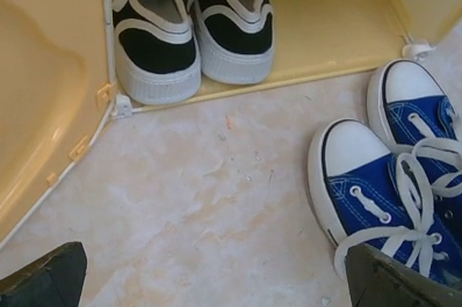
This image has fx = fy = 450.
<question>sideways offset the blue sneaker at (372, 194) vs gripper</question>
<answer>Right 13.5 centimetres</answer>
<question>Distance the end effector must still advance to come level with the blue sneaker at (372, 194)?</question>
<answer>17.6 centimetres</answer>
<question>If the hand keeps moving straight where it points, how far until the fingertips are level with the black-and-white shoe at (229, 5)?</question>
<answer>30.0 centimetres</answer>
